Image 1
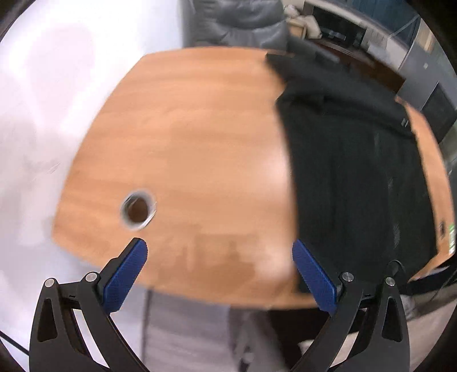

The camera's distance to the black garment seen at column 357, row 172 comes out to 0.26 m.
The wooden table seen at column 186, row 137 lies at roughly 0.32 m from the camera.
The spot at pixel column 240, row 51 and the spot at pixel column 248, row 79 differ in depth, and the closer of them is the spot at pixel column 248, row 79.
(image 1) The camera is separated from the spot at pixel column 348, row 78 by 0.37 m.
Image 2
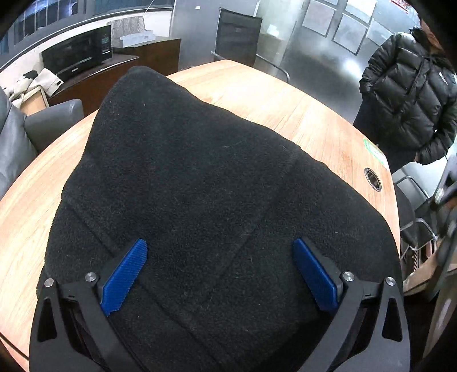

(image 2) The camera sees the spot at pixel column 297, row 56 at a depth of 1.14 m.
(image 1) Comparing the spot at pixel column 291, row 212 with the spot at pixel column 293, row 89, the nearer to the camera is the spot at pixel column 291, row 212.
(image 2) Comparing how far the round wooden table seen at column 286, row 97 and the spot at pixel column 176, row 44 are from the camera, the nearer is the round wooden table seen at column 286, row 97.
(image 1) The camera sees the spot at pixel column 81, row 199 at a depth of 0.30 m.
